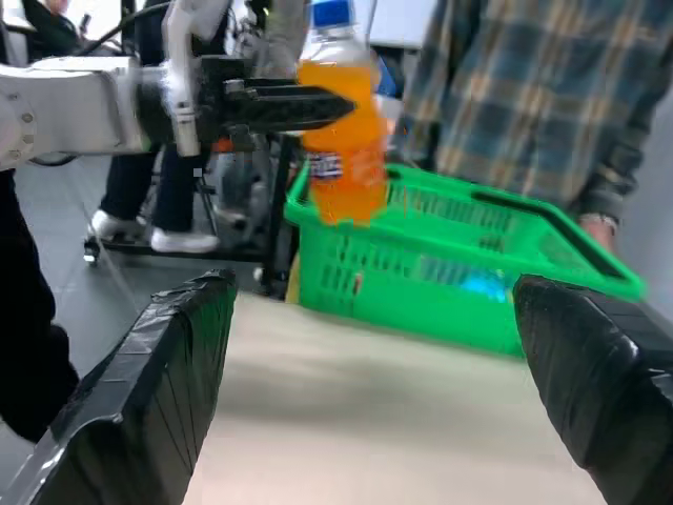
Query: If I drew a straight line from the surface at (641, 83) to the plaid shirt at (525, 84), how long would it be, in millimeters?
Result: ~195 mm.
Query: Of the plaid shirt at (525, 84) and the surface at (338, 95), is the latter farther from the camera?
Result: No.
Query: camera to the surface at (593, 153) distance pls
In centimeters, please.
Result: ~76.7 cm.
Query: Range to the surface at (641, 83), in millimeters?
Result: ~726 mm.
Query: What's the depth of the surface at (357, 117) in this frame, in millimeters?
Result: ~303 mm.
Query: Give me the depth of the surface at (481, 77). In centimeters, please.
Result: ~78.3 cm.
